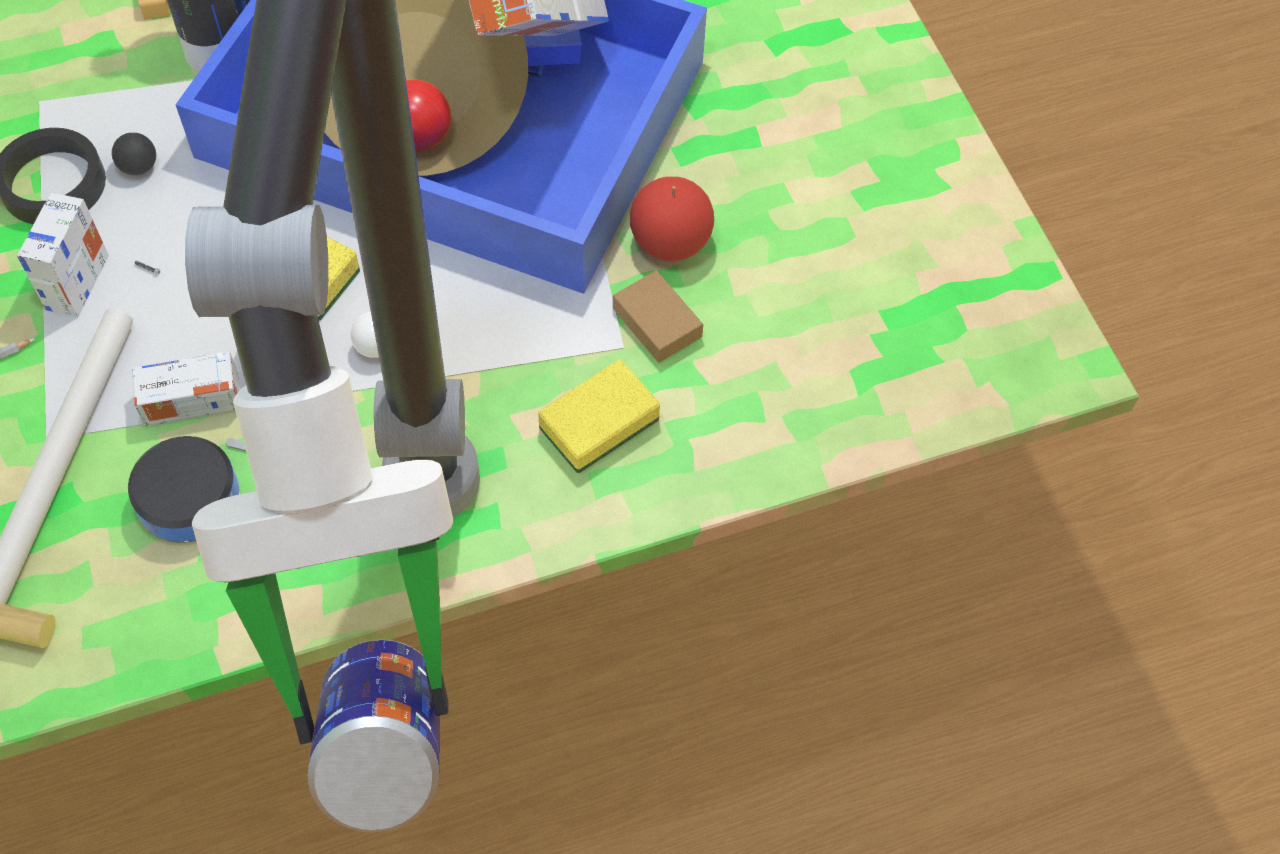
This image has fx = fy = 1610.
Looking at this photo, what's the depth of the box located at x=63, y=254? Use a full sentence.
In this image, the depth of the box located at x=63, y=254 is roughly 137 cm.
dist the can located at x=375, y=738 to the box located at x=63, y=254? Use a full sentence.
Measured in 3D, the distance from the can located at x=375, y=738 to the box located at x=63, y=254 is 67 cm.
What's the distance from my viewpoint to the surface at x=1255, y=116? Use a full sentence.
The distance between the lens and the surface at x=1255, y=116 is 245 cm.
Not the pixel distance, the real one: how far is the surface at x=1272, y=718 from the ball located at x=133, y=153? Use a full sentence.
Measured in 3D, the distance from the surface at x=1272, y=718 to the ball located at x=133, y=153 is 147 cm.
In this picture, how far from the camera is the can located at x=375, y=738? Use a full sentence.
The can located at x=375, y=738 has a depth from the camera of 90 cm.
